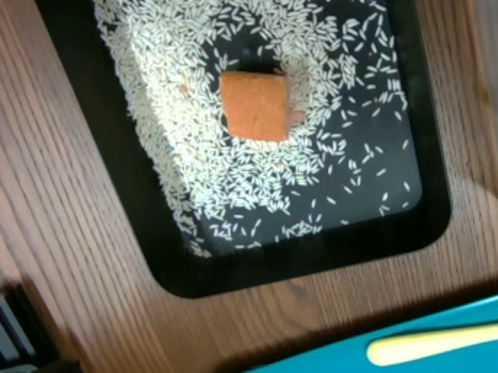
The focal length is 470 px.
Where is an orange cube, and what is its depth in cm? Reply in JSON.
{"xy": [254, 92], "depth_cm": 26.4}
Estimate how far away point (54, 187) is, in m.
0.320
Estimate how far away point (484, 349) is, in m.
0.346
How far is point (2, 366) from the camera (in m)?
0.346
